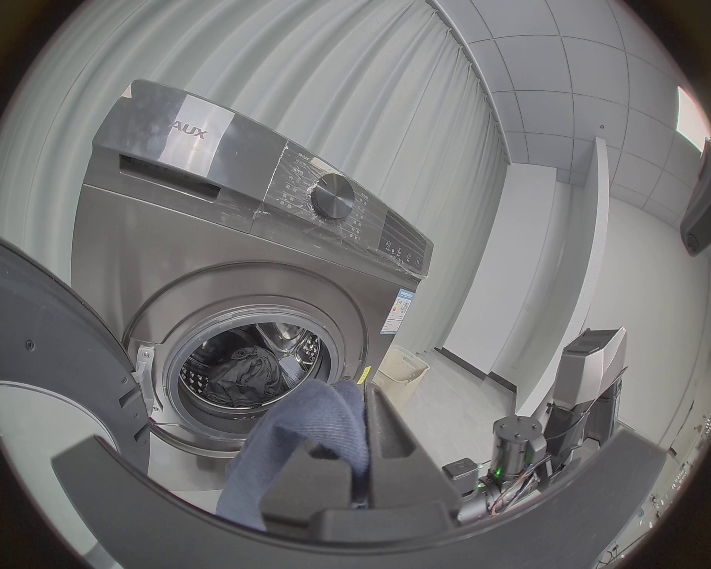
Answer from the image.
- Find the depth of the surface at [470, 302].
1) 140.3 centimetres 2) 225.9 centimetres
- 2)
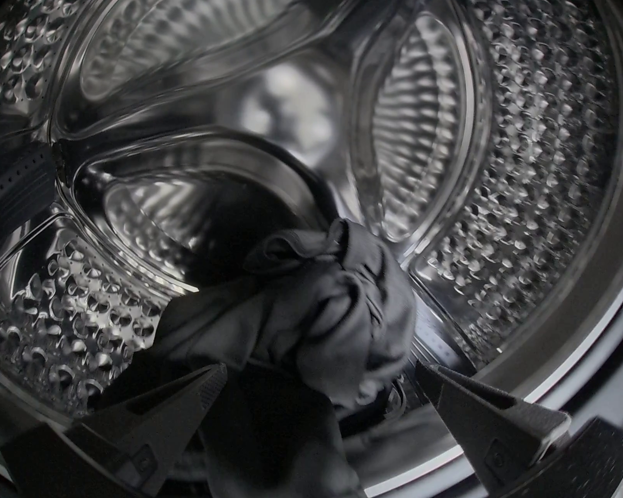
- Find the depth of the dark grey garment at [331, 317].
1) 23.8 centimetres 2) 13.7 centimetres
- 2)
